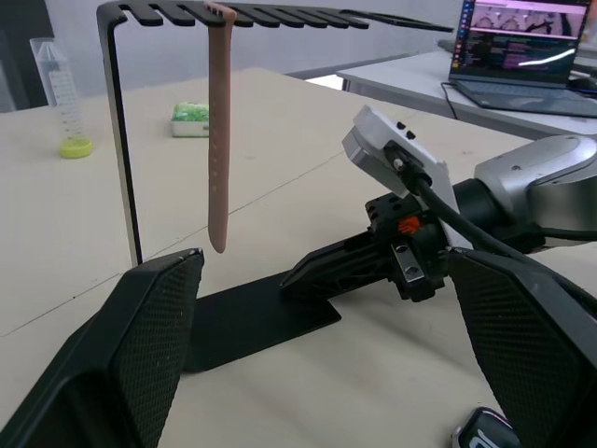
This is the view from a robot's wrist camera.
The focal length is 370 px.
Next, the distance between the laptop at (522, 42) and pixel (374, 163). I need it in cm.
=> Estimated: 104.7 cm.
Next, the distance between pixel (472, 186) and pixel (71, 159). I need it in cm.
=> Estimated: 45.0 cm.
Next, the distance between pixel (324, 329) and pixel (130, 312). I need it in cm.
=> Estimated: 20.1 cm.
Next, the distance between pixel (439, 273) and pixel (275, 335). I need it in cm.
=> Estimated: 11.1 cm.
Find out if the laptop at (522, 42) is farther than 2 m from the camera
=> No.
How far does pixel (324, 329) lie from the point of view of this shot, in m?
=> The depth is 0.251 m.
